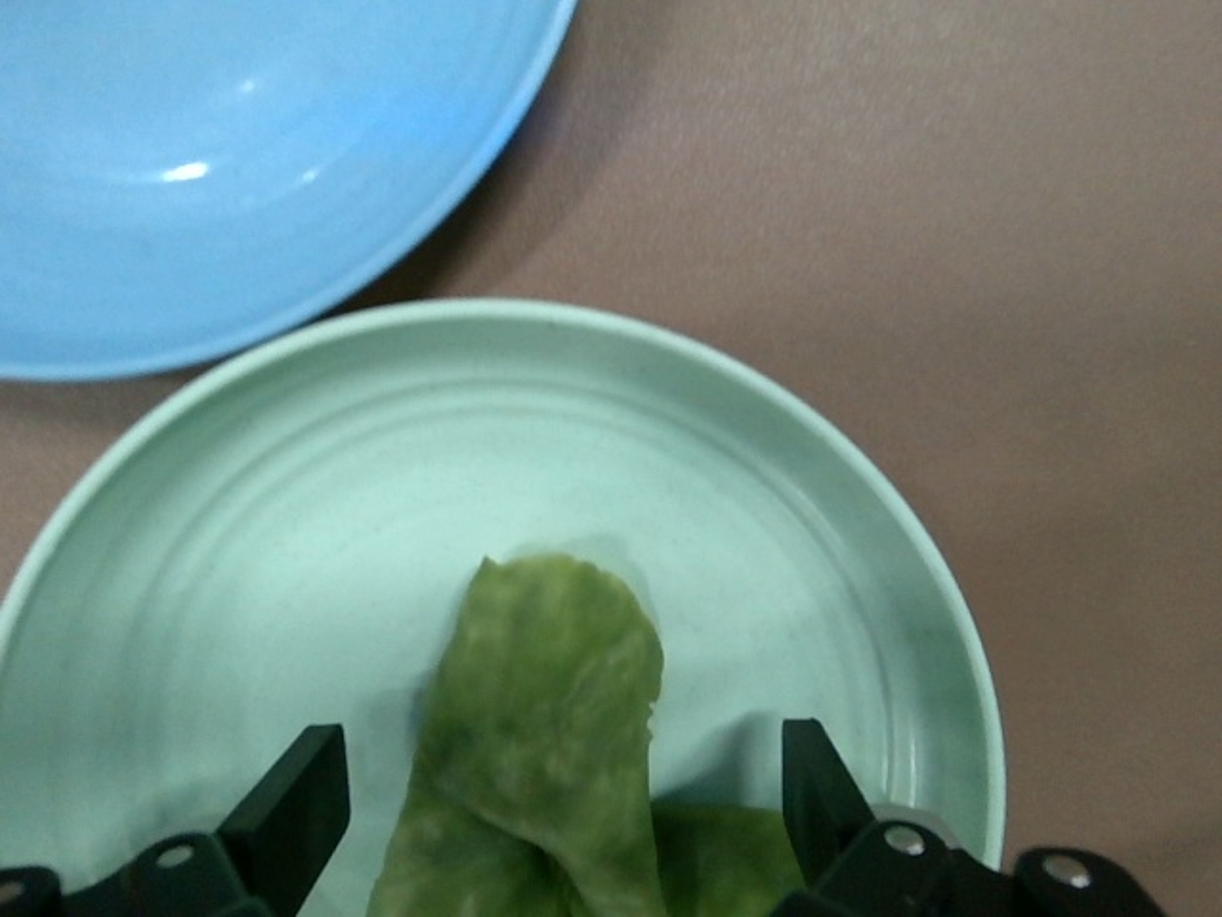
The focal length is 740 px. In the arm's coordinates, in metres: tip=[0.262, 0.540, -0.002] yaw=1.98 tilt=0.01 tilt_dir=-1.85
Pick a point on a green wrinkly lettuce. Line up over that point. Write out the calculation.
Green wrinkly lettuce: at (527, 816)
Going straight down, the gripper lands at: (567, 730)
Offset right in the image ≈ -0.006 m
Offset up in the image ≈ -0.004 m
Image right, in the arm's axes = (cos(yaw), sin(yaw)) = (cos(1.98), sin(1.98)) = (-0.398, 0.917)
Image up, in the arm's axes = (-sin(yaw), cos(yaw)) = (-0.917, -0.398)
Move = offset right × image right + offset up × image up = -0.006 × (-0.398, 0.917) + (-0.004) × (-0.917, -0.398) = (0.006, -0.004) m
New position = tip + move = (0.262, 0.540) + (0.006, -0.004) = (0.268, 0.536) m
Distance to move = √(0.006² + (-0.004)²) = 0.007 m
Lined up before moving (within 0.02 m)? 0.007 < 0.02, so yes
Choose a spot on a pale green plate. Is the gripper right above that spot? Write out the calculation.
Pale green plate: at (252, 574)
Going straight down, the gripper lands at: (567, 730)
Offset right in the image ≈ -0.063 m
Offset up in the image ≈ 0.038 m
Image right, in the arm's axes = (cos(yaw), sin(yaw)) = (cos(1.98), sin(1.98)) = (-0.398, 0.917)
Image up, in the arm's axes = (-sin(yaw), cos(yaw)) = (-0.917, -0.398)
Move = offset right × image right + offset up × image up = -0.063 × (-0.398, 0.917) + 0.038 × (-0.917, -0.398) = (-0.010, -0.073) m
New position = tip + move = (0.262, 0.540) + (-0.010, -0.073) = (0.252, 0.467) m
Distance to move = √((-0.010)² + (-0.073)²) = 0.074 m
Lined up (within 0.02 m)? 0.074 ≥ 0.02, so no
